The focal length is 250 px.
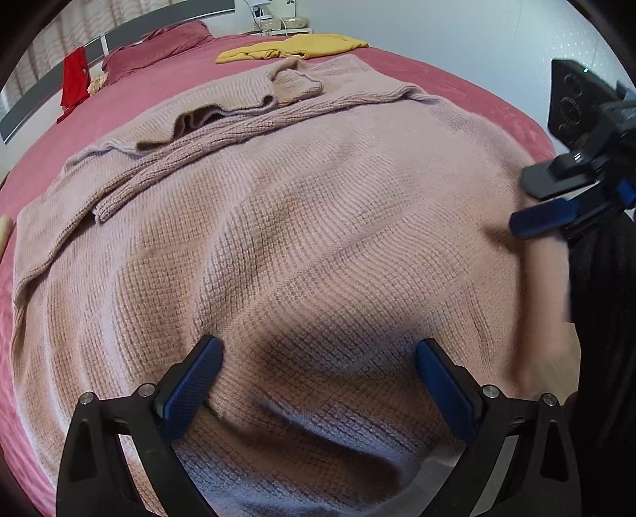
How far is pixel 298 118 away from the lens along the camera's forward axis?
0.585ft

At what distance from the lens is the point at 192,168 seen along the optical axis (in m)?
0.149

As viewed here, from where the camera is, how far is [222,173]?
14.5cm

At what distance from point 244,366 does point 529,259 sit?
7.73 inches

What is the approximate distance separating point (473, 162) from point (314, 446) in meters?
0.233

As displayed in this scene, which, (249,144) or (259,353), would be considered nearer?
(259,353)

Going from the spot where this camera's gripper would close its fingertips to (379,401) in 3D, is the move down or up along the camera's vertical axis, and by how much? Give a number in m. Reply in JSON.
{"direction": "down", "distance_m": 0.025}

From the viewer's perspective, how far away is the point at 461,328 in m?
0.108

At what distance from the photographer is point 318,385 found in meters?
0.102

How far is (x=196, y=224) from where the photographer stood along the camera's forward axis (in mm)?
129

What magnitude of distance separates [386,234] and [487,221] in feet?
0.273

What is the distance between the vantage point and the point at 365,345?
105mm

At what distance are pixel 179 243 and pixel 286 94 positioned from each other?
0.183 metres

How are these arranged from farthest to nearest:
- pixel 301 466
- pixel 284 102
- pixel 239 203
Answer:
pixel 284 102, pixel 239 203, pixel 301 466

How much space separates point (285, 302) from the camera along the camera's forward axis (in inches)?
4.43

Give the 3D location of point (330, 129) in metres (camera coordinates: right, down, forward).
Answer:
(0.011, -0.109, 0.173)

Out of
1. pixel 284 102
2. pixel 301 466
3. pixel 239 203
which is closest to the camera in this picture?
pixel 301 466

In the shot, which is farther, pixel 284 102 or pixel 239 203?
pixel 284 102

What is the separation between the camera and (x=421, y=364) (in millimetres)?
98

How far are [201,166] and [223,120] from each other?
0.059 meters

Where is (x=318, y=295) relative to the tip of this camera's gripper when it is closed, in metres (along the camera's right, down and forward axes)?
(0.001, -0.022, -0.017)

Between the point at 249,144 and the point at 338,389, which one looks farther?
the point at 249,144

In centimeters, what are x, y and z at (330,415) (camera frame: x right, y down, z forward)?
(0.6, 6.4, 9.5)

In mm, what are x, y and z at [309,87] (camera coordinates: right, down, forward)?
(-7, -185, 204)

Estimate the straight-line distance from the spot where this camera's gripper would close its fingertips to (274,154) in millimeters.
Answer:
115

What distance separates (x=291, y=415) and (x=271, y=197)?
0.358 ft

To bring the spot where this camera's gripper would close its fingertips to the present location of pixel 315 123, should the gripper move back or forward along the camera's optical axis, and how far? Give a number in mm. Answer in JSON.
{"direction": "forward", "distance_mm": 48}
